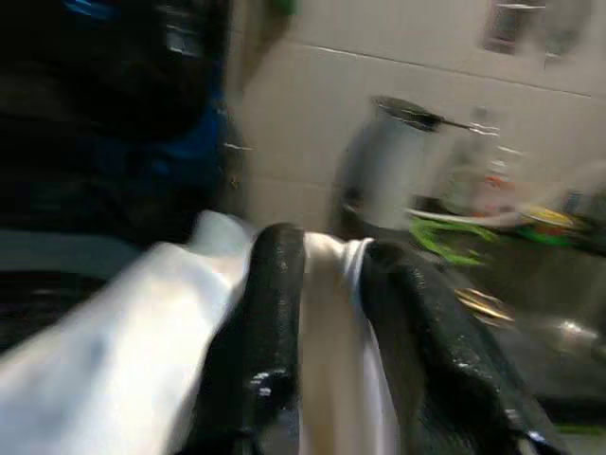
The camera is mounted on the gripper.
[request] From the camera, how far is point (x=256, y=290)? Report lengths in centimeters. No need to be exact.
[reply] I'd say 7 cm.
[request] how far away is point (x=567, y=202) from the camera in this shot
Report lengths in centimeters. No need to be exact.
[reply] Roughly 84 cm.
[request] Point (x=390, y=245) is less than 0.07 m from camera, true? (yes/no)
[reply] No
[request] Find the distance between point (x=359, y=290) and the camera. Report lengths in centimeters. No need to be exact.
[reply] Roughly 10 cm.
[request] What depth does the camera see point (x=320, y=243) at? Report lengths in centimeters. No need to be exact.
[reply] The depth is 11 cm.
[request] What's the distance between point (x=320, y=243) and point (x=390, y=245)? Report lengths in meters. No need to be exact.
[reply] Close to 0.03 m.
